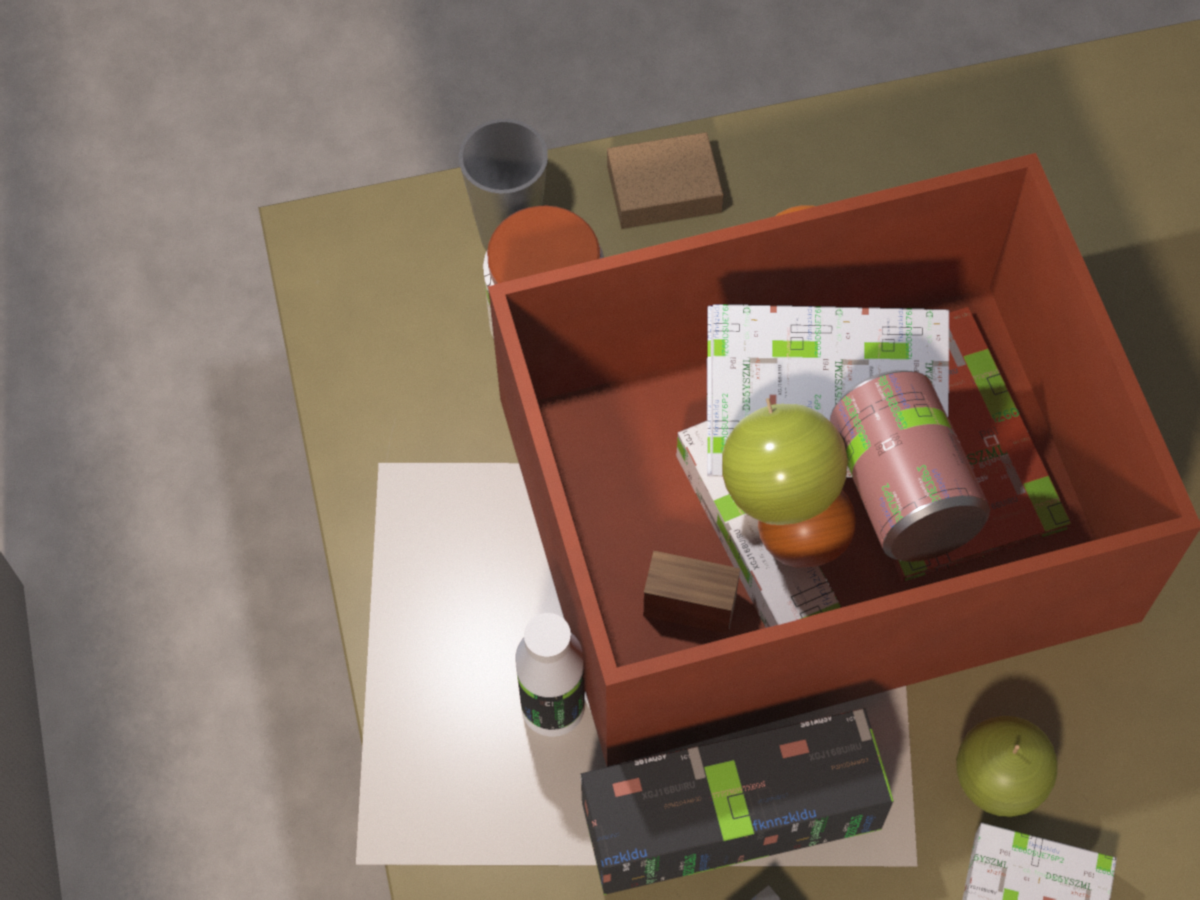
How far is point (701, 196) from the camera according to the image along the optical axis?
1618mm

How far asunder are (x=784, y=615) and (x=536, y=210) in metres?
0.349

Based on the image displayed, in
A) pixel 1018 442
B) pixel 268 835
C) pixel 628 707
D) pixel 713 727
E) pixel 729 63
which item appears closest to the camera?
pixel 628 707

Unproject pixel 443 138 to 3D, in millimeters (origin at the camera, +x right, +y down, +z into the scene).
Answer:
(-184, -366, 2428)

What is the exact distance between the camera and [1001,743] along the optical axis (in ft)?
4.549

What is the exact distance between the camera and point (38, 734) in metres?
2.094

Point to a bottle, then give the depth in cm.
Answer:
[550,676], 135.6 cm

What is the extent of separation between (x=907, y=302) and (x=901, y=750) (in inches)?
14.00

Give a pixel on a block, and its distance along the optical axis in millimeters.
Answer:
[690,592], 1448 millimeters

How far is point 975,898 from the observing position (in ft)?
4.509

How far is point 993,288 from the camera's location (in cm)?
159.9

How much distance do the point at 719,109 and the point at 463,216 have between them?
865mm

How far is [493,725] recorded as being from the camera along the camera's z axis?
1.458m

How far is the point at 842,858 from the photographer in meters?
1.415

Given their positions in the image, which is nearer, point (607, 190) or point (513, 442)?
point (513, 442)

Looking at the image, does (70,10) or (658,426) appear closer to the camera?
(658,426)

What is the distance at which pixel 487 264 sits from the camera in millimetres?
1522

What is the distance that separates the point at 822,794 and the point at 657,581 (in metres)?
0.194

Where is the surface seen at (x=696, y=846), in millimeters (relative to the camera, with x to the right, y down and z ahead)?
(63, 258, 1347)
